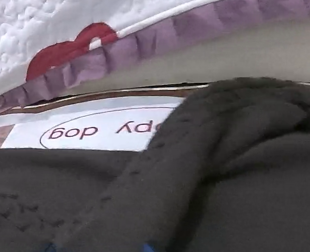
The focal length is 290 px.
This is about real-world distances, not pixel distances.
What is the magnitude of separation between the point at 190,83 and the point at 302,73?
0.18m

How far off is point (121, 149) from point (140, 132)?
0.04 meters

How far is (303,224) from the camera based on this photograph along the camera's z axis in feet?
0.75

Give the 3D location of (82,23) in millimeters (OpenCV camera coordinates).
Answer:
(-100, -156, 410)

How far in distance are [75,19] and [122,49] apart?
0.08 m

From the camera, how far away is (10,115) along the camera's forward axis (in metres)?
0.51

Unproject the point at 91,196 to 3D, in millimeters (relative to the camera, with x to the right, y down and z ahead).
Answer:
(-67, 75, 297)

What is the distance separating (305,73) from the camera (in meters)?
0.41

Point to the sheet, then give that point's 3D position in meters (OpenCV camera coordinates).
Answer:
(101,114), at (-0.081, -0.017, 0.444)

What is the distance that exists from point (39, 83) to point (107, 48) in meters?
0.15

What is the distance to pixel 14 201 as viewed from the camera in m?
0.30

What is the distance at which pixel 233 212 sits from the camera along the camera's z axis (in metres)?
0.25

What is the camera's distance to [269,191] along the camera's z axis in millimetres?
263

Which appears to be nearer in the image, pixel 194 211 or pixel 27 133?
pixel 194 211

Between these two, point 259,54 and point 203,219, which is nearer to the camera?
point 203,219

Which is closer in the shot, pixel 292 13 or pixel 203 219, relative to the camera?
pixel 203 219

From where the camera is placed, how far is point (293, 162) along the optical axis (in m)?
0.28

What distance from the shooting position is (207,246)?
0.23m
